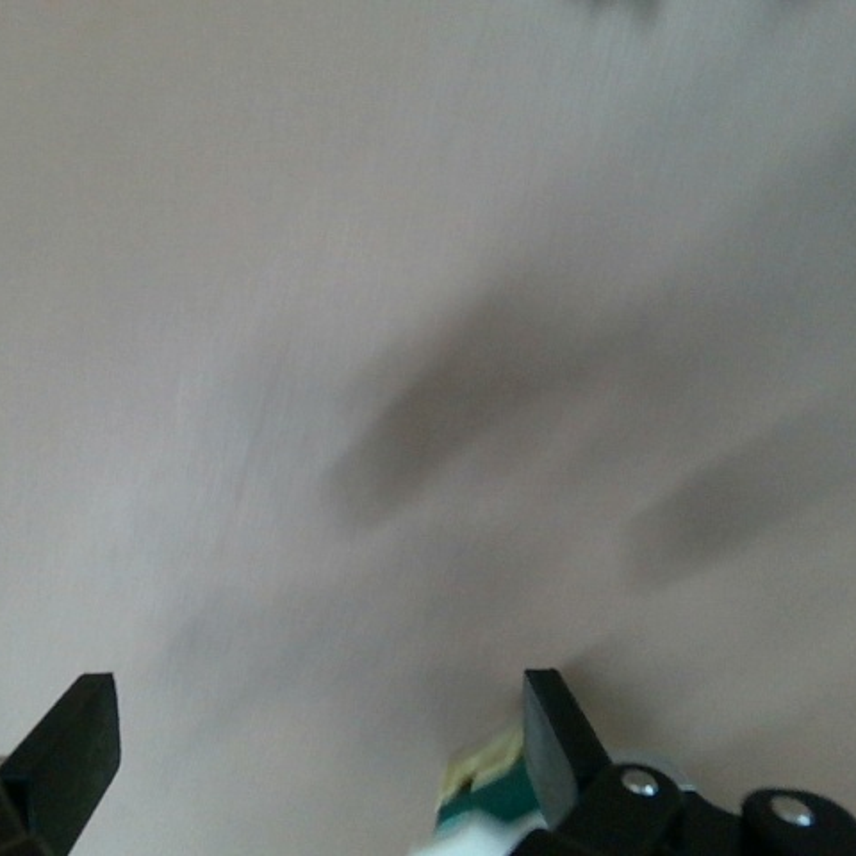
Question: pointing at the switch at <478, 803>: required horizontal and vertical move
Report lengths in centimetres. No need to be exact. Just the number. Count left and down as positive.
Answer: -4, +4

Question: What's the distance to the switch at <478, 803> from the camera position, in centimetres? No need to be exact. Just the number.
Answer: 19

